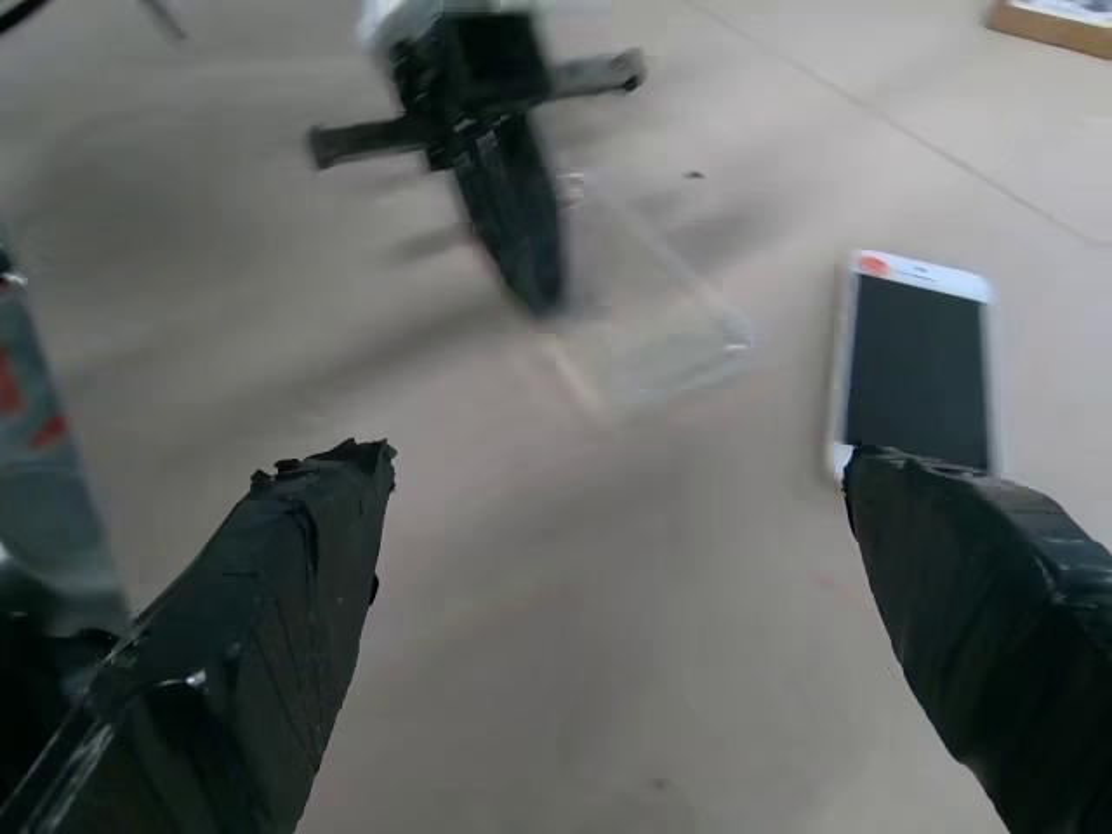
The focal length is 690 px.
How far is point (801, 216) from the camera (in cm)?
28.4
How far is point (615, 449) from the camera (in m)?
0.22
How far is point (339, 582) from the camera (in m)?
0.08
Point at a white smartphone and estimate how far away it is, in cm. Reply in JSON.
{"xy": [913, 386], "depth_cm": 23.0}
